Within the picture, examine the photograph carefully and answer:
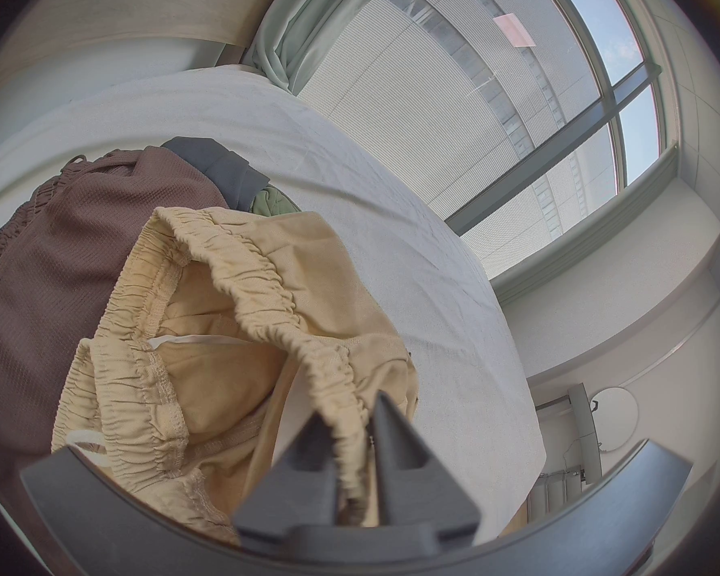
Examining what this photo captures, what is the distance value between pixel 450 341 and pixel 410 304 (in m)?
0.147

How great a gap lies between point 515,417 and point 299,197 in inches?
35.18

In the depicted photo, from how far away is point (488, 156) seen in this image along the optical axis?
42.68 inches

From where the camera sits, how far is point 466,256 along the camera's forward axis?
47.09 inches

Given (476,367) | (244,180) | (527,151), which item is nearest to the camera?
(244,180)

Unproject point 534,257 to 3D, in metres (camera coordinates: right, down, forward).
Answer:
(1.498, -0.246, 1.479)

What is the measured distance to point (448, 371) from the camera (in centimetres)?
40.0

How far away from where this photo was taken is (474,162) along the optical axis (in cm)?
112.5

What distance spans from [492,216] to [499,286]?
69.8cm

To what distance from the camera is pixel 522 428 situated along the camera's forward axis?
1.775 ft

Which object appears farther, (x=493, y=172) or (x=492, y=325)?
(x=493, y=172)

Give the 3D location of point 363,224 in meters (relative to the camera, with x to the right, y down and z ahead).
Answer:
(0.008, -0.139, 0.448)

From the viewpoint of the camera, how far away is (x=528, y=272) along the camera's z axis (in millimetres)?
1541

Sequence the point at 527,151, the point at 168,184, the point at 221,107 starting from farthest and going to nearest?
the point at 527,151 > the point at 221,107 > the point at 168,184

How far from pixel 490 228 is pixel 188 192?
1.713 metres

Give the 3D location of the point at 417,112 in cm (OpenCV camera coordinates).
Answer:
(31.9, -94.6, 90.0)

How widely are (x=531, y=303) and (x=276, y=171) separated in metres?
2.316

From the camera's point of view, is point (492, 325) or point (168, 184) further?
point (492, 325)

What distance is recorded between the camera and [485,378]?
0.504 metres

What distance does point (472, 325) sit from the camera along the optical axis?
62.8cm

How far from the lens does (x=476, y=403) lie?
16.45 inches

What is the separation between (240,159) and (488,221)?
1.594 metres

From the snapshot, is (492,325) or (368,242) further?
(492,325)
